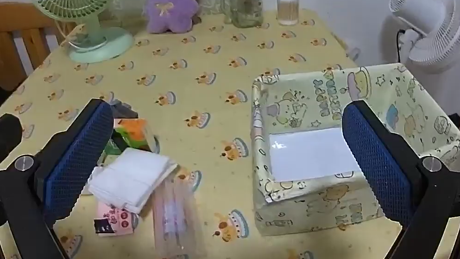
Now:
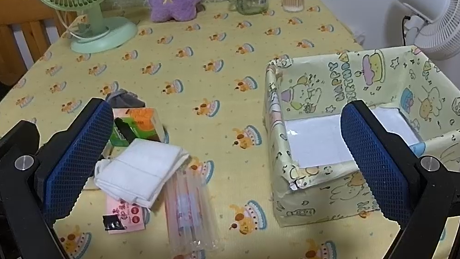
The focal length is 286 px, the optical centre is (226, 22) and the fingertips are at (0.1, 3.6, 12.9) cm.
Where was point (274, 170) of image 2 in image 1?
[254, 182]
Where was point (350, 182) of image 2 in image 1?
[325, 196]
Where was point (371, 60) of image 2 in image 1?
[356, 77]
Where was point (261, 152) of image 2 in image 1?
[247, 163]
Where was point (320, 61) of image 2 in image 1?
[305, 79]
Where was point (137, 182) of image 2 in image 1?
[127, 189]
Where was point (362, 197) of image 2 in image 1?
[340, 211]
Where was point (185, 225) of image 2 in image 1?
[170, 231]
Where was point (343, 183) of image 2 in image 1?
[318, 197]
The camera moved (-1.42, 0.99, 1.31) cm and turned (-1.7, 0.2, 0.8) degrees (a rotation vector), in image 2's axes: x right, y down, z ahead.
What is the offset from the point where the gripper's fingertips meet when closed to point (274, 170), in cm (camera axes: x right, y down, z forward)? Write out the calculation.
Same point in image 1: (254, 182)
Lens distortion: too large to triangulate
Depth by eye ≈ 21.2 cm
Right of the camera ≈ 4.0 cm
Down from the camera ≈ 12.3 cm
Offset = (right, down, depth) - fingertips = (4.0, 12.3, 21.2) - (0.1, 3.6, 12.9) = (3.9, 8.7, 8.3) cm
Would closing now pinch that exact spot? no
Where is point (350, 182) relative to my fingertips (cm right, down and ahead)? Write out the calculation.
Same point in image 1: (325, 196)
Lens distortion: too large to triangulate
Depth by eye ≈ 17.5 cm
Right of the camera ≈ 9.2 cm
Down from the camera ≈ 11.9 cm
Offset = (right, down, depth) - fingertips = (9.2, 11.9, 17.5) - (0.1, 3.6, 12.9) = (9.1, 8.3, 4.6) cm
Would closing now pinch that exact spot? no
